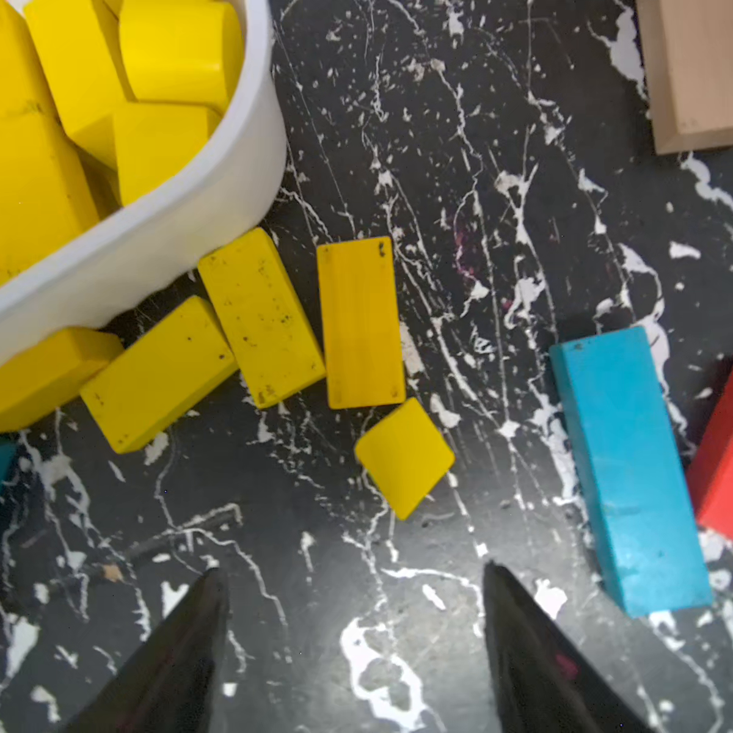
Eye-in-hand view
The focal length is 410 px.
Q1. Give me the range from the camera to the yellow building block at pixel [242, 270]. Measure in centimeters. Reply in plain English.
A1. I'd estimate 15.8 centimeters.

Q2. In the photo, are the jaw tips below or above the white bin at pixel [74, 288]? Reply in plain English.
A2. The jaw tips appear below the white bin at pixel [74, 288] in the photo.

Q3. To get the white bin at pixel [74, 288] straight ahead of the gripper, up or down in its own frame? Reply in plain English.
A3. In the gripper frame, pointing straight at the white bin at pixel [74, 288] requires the gripper to move up.

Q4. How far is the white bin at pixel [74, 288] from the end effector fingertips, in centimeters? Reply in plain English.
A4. 11.4 centimeters from the fingertips.

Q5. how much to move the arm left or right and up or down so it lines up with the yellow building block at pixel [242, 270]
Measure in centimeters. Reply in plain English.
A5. Jog 4.4 centimeters to the left and 4.5 centimeters up.

